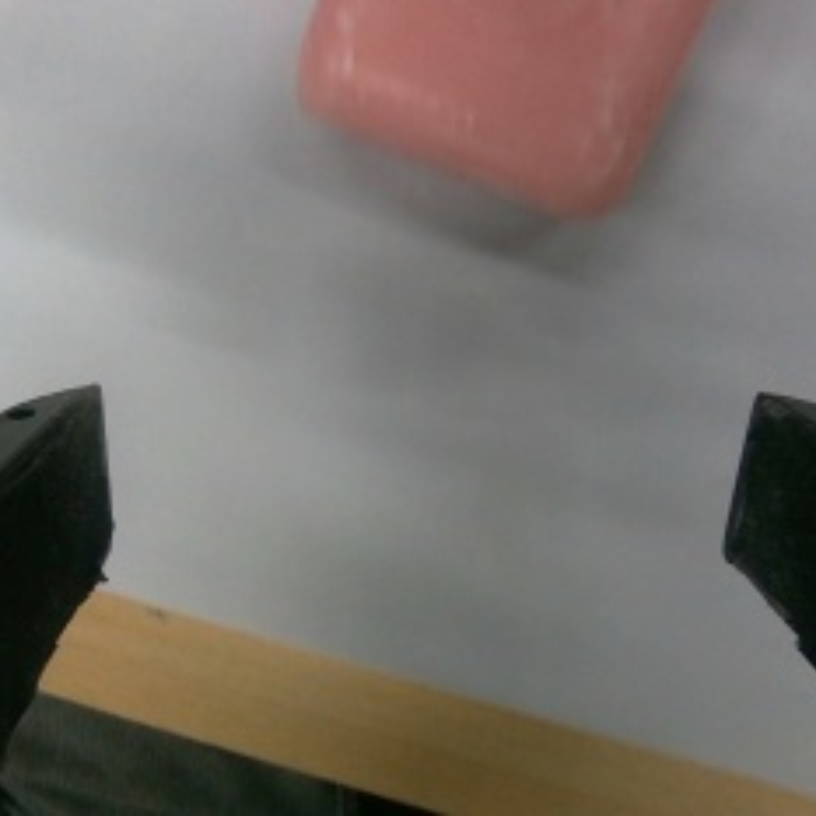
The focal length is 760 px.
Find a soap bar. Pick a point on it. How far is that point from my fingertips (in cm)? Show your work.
Where the fingertips would meet: pixel (402, 439), depth ~ 11.2 cm
Soap bar: pixel (513, 71), depth ~ 10.7 cm
Forward = object depth - fingertip depth = 10.7 - 11.2 = -0.5 cm
Right of the fingertips ~ 1.5 cm
Down from the fingertips ~ -5.2 cm
Straight-line distance = sqrt(forward**2 + right**2 + down**2) = sqrt((-0.5)**2 + 1.5**2 + (-5.2)**2) = 5.4 cm
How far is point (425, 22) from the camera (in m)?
0.11
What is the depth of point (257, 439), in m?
0.16
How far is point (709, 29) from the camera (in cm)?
13.0
